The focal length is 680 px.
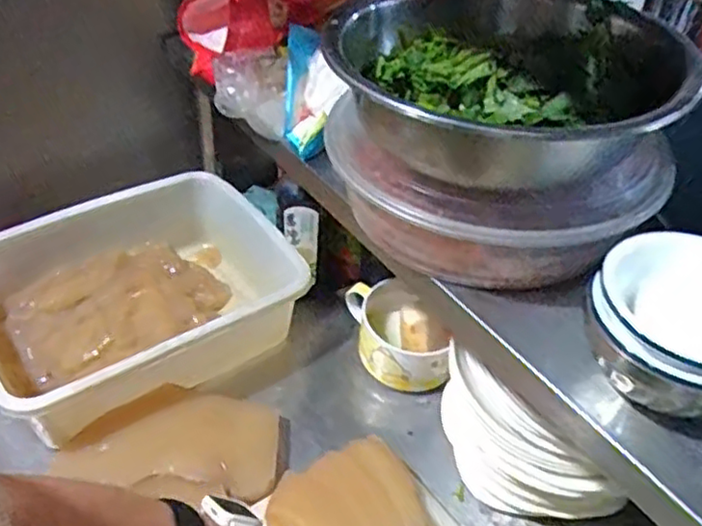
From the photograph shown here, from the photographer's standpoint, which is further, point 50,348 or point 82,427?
point 50,348

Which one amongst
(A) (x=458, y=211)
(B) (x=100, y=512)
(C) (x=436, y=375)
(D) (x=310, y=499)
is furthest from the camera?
(C) (x=436, y=375)

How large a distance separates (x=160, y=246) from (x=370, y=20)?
1.764 feet

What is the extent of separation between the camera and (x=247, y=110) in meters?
0.704

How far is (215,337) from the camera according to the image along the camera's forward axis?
76.9 centimetres

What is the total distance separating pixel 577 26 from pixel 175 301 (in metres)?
0.591

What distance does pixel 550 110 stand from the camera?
0.524 meters

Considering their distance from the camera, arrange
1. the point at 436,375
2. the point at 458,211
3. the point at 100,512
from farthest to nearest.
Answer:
the point at 436,375
the point at 458,211
the point at 100,512

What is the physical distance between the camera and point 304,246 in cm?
92.6

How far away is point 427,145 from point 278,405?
45.4 cm

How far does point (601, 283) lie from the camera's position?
0.455m

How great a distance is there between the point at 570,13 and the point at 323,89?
253mm

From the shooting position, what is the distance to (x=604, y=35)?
23.69 inches

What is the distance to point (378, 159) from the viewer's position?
58.8 cm

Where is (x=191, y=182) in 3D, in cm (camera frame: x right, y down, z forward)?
(-23.7, -12.0, 99.0)

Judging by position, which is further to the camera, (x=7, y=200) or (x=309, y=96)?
(x=7, y=200)

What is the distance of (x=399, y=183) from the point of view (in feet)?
1.919

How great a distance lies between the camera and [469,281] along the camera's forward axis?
558mm

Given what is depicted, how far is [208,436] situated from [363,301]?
0.269m

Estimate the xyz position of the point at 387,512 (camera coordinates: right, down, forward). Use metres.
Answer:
(0.036, 0.254, 0.691)

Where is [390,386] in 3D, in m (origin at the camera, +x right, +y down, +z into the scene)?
(0.048, 0.156, 0.857)

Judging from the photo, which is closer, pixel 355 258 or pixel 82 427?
pixel 82 427

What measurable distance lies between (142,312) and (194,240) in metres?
0.169
